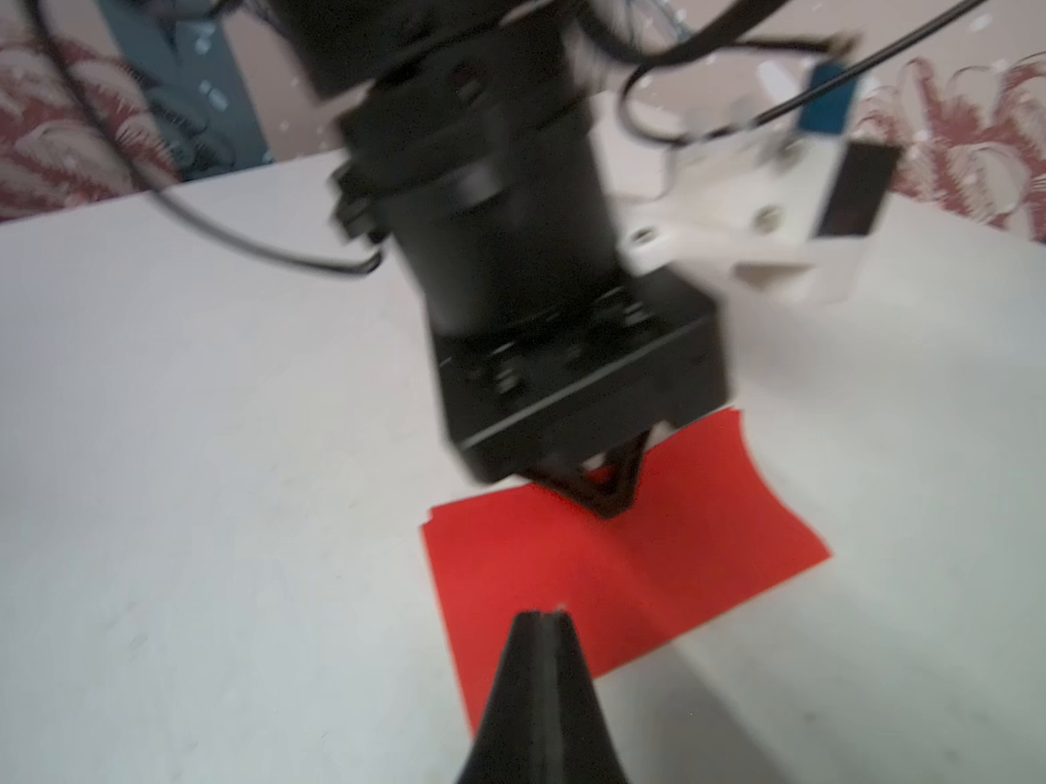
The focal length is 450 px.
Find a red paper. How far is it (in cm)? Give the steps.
Location: (708, 542)
Edges: (445, 623), (763, 483)
Span in the image = √((763 − 445)² + (623 − 483)²) = 347 px
Physical span ≈ 14.4 cm
Depth = focal length × physical span / span in the image = 450 × 14.4 / 347 = 18.7 cm
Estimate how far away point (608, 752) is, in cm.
6.2
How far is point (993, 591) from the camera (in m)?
0.173
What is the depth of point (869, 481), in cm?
20.5
